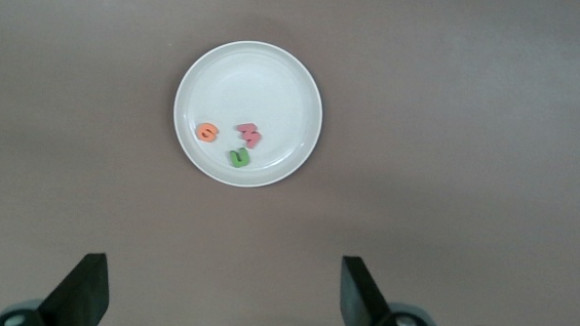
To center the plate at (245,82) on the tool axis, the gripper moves 0.3 centimetres right and 6.7 centimetres up.
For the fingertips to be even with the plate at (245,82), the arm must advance 39.1 centimetres.
